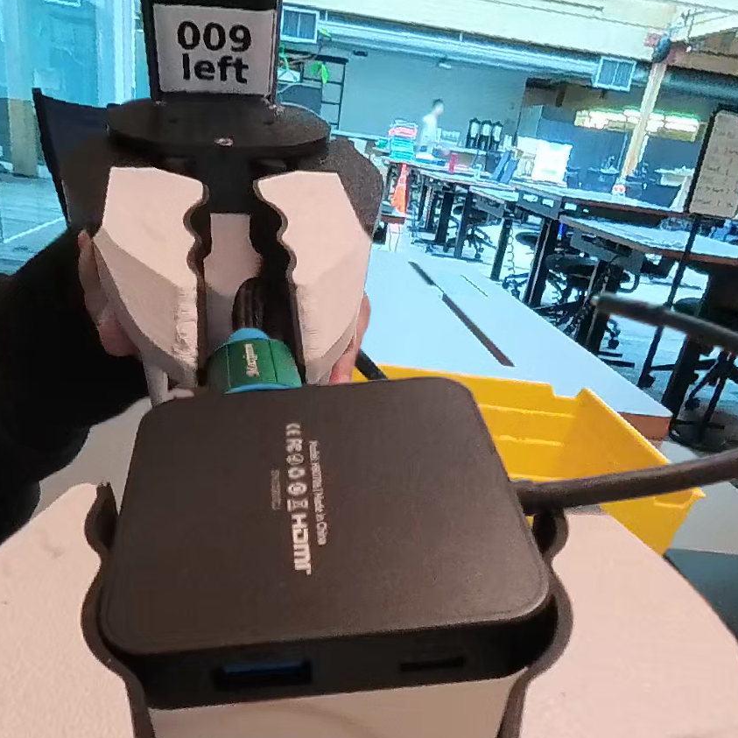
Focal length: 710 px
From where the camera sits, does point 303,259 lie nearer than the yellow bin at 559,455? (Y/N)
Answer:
Y
